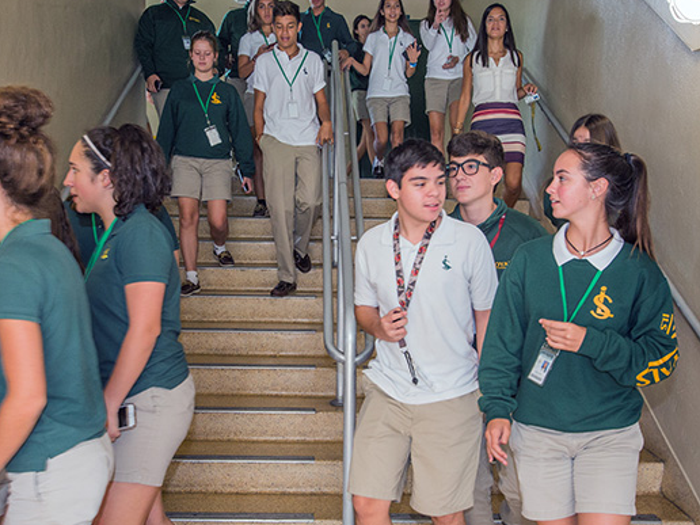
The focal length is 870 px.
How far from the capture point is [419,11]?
32.5 ft

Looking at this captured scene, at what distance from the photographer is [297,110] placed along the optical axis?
17.4 ft

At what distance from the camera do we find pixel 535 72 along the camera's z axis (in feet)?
21.0

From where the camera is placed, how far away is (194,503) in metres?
3.63

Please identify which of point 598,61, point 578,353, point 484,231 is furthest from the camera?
point 598,61

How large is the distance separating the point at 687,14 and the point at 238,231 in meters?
3.36

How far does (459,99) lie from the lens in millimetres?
5878

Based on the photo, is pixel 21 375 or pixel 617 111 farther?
pixel 617 111

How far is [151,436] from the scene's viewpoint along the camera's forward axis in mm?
2356

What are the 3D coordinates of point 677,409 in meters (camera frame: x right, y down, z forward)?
(1.41, 0.63, 3.78)

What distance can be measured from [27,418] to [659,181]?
314 centimetres

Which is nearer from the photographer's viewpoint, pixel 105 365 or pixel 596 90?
pixel 105 365

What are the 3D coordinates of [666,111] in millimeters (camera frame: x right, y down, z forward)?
(1412, -671, 3941)

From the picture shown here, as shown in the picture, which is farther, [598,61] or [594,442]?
[598,61]

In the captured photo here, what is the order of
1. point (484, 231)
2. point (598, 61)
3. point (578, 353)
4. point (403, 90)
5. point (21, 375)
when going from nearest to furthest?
point (21, 375) < point (578, 353) < point (484, 231) < point (598, 61) < point (403, 90)

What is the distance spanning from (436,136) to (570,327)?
4.15m

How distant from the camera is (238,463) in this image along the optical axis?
12.3ft

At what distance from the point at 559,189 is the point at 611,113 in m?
2.48

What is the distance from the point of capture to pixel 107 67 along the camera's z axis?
6.02 metres

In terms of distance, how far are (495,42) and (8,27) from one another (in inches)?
114

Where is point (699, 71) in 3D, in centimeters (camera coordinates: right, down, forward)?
(142, -78, 360)

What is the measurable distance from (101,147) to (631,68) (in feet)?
9.88

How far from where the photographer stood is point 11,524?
1.81 meters
